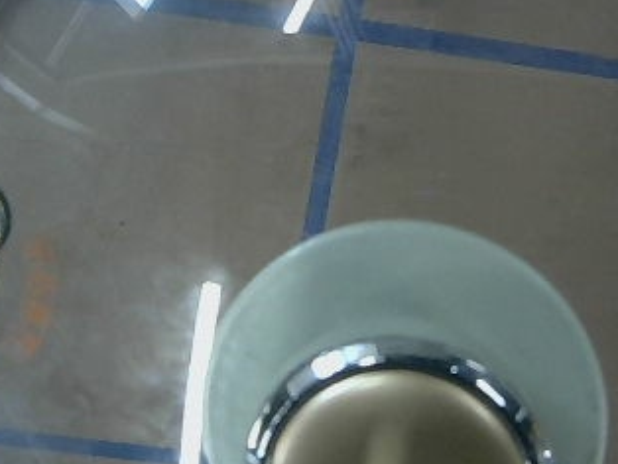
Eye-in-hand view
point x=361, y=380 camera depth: 13 cm
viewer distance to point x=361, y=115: 42 cm
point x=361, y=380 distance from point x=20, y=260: 13 cm
